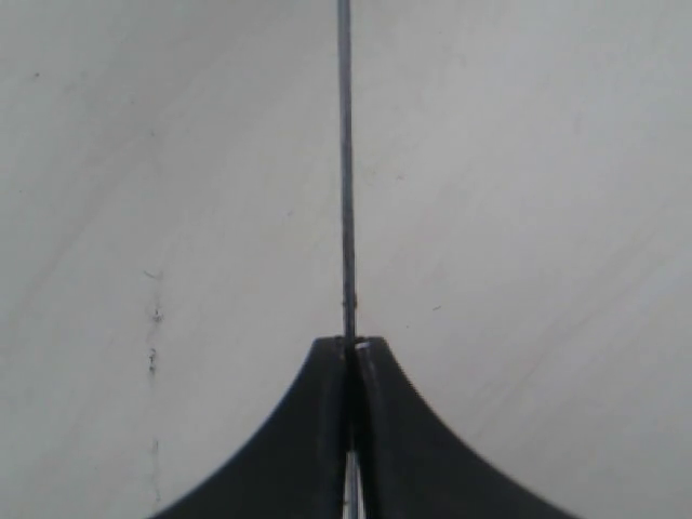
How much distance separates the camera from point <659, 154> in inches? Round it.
9

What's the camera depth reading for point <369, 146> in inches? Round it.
9

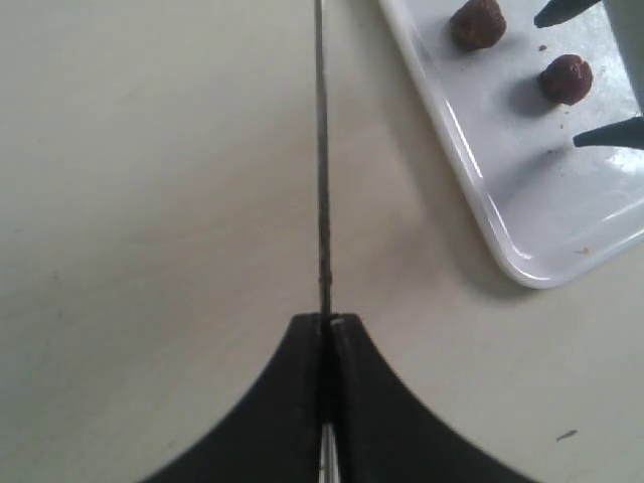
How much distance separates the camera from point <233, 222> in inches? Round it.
9

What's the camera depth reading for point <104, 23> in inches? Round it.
9

